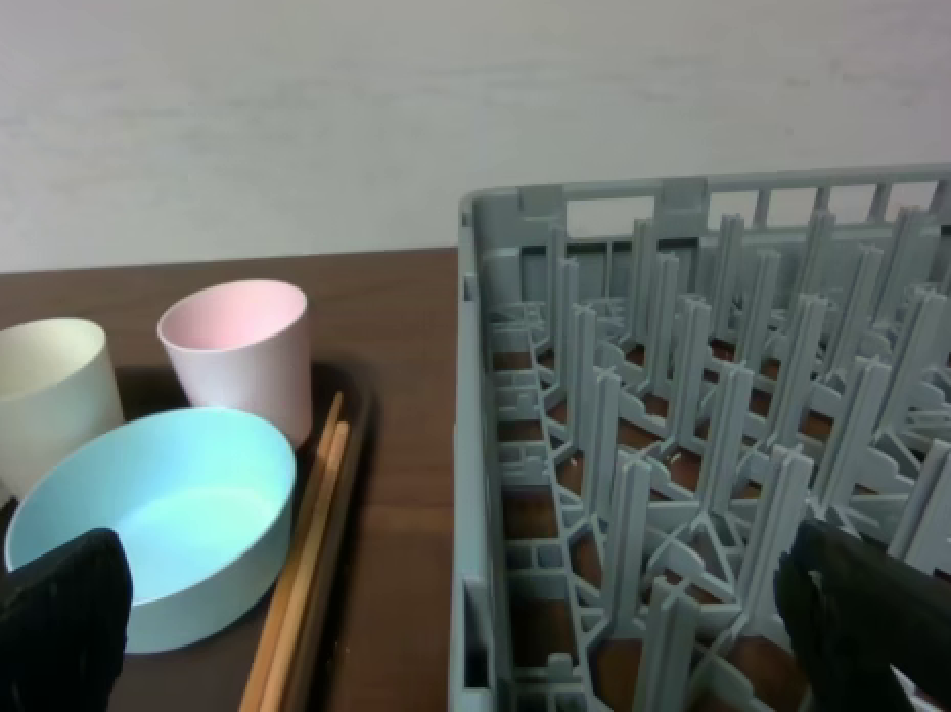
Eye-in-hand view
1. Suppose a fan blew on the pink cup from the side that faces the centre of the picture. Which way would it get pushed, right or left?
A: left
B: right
A
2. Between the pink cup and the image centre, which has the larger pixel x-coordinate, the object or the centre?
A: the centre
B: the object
A
